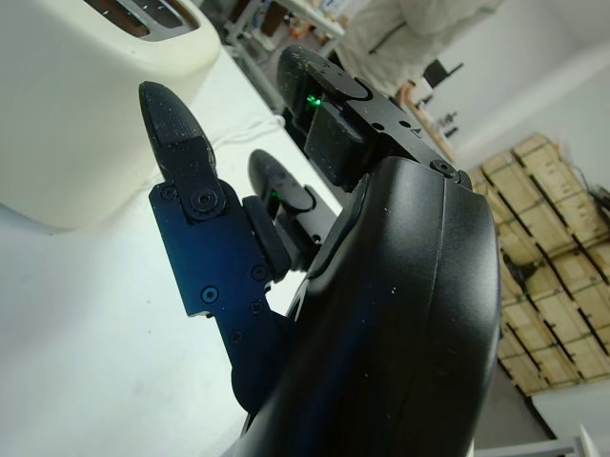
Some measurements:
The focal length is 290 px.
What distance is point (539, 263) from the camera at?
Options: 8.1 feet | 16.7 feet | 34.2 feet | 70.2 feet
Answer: 8.1 feet
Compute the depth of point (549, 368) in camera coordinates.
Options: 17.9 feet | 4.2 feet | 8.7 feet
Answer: 8.7 feet
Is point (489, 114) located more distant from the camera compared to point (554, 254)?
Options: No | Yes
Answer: Yes
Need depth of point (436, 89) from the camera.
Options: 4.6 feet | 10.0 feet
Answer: 10.0 feet
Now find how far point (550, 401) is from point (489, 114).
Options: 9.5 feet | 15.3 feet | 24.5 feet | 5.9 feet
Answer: 9.5 feet
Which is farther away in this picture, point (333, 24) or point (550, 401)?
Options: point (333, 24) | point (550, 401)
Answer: point (550, 401)
